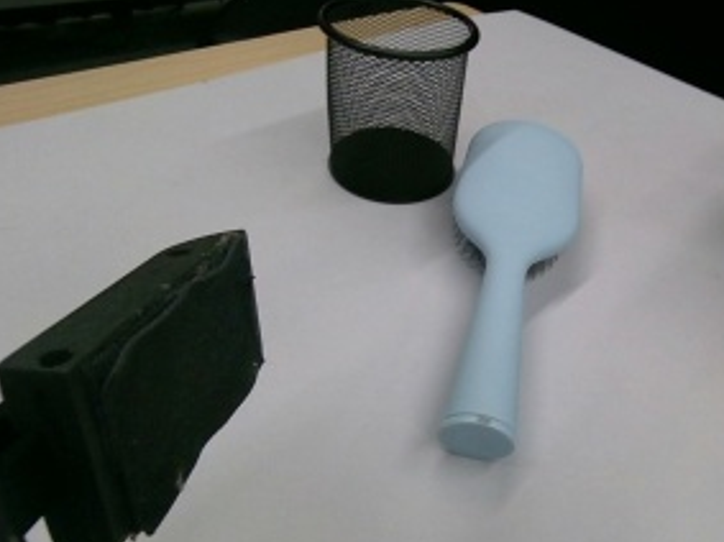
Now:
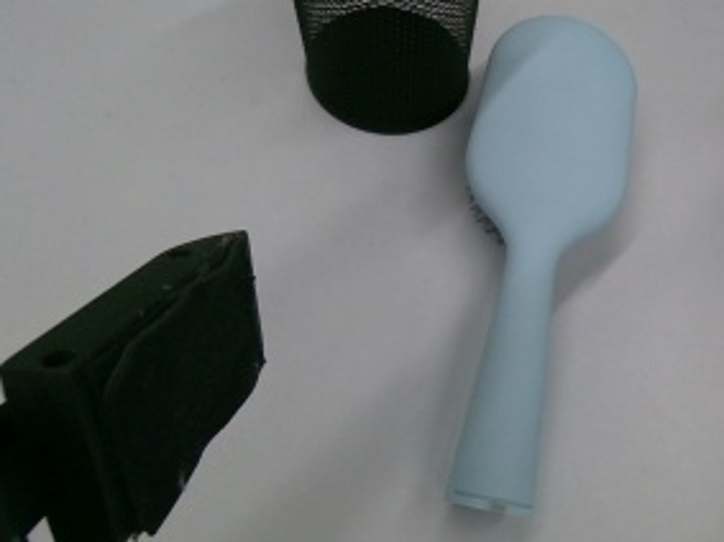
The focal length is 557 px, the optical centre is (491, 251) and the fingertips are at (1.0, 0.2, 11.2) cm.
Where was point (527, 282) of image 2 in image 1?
[503, 278]
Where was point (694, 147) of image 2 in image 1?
[637, 222]
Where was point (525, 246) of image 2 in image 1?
[501, 257]
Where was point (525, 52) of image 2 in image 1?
[496, 136]
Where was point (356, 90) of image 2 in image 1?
[368, 165]
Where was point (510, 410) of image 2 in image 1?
[492, 356]
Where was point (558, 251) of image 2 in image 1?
[528, 260]
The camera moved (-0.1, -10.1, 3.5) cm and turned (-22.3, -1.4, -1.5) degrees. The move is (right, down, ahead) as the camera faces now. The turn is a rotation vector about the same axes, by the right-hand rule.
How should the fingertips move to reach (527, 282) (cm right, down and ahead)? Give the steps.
In image 1: (503, 278)
Lens distortion: small
With the camera's turn undone = (503, 278) rotated by (22.3, 1.4, 1.5) degrees = (520, 54)
Shift in y = 54 - 282 = -228 px
Pixels from centre = 54 - 251 = -197 px
Depth = (focal length × move down - pixels from centre × move ahead) / shift = (557 × (-10.1) - (-197) × 3.5) / (-228) = (-5625.7 - (-689.5)) / (-228) = -4936.2 / (-228) = 21.6 cm
Right of the camera = (x - centre x) × depth / focal length = (527 - 491) × 21.6 / 557 = 1.4 cm
Down from the camera = (y - centre y) × depth / focal length = (282 - 251) × 21.6 / 557 = 1.2 cm
From the fingertips = (right, down, depth) - fingertips = (1.4, 1.2, 21.6) - (1.0, 0.2, 11.2) = (0.4, 1.0, 10.4) cm
Between the fingers? no
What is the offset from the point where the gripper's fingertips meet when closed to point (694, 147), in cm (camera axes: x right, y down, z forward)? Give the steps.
In image 1: (637, 222)
Lens distortion: small
With the camera's turn undone = (637, 222) rotated by (22.3, 1.4, 1.5) degrees = (672, -8)
Shift in y = -8 - 147 = -155 px
Pixels from centre = -8 - 251 = -259 px
Depth = (focal length × move down - pixels from centre × move ahead) / shift = (557 × (-10.1) - (-259) × 3.5) / (-155) = (-5625.7 - (-906.5)) / (-155) = -4719.2 / (-155) = 30.4 cm
Right of the camera = (x - centre x) × depth / focal length = (694 - 491) × 30.4 / 557 = 11.1 cm
Down from the camera = (y - centre y) × depth / focal length = (147 - 251) × 30.4 / 557 = -5.7 cm
From the fingertips = (right, down, depth) - fingertips = (11.1, -5.7, 30.4) - (1.0, 0.2, 11.2) = (10.1, -5.9, 19.2) cm
Between the fingers? no
